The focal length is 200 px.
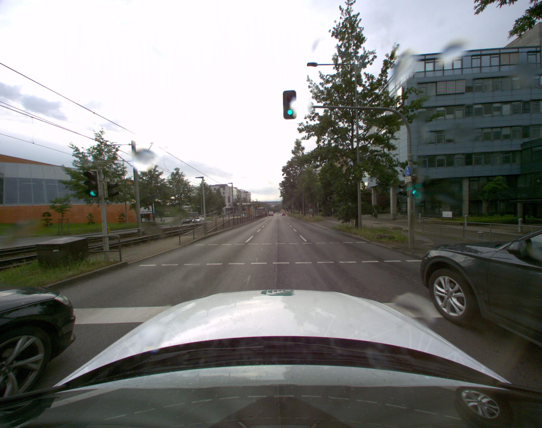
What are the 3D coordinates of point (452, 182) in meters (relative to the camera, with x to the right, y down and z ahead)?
(25.86, -4.30, 29.50)

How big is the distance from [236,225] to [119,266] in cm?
1917

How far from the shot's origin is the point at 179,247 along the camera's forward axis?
9762mm

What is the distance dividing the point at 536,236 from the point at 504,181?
4112cm

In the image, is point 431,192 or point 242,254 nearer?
point 242,254

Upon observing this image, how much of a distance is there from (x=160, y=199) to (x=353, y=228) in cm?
3924

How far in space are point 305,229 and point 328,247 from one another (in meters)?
9.48

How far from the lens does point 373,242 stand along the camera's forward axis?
999 centimetres

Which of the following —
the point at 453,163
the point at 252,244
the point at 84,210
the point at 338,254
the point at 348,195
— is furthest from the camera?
the point at 84,210

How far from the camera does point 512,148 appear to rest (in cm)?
2821

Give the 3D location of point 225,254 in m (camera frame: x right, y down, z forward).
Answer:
(-1.86, 1.57, 7.67)

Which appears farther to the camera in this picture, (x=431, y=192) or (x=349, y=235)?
(x=431, y=192)

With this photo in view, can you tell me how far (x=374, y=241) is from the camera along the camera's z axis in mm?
10245

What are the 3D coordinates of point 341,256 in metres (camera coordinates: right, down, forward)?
(2.29, 1.50, 6.98)

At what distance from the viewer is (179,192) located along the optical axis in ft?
168

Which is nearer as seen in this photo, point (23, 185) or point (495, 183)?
point (495, 183)

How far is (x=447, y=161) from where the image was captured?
32.4 meters

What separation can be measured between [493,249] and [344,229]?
532 inches

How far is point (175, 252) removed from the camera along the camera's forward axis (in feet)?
27.8

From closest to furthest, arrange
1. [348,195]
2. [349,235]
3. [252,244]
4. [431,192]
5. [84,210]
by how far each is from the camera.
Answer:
[252,244] → [349,235] → [348,195] → [431,192] → [84,210]

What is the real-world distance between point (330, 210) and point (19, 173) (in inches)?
2312

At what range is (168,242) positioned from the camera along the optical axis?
11304 mm

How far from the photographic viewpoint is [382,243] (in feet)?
31.3
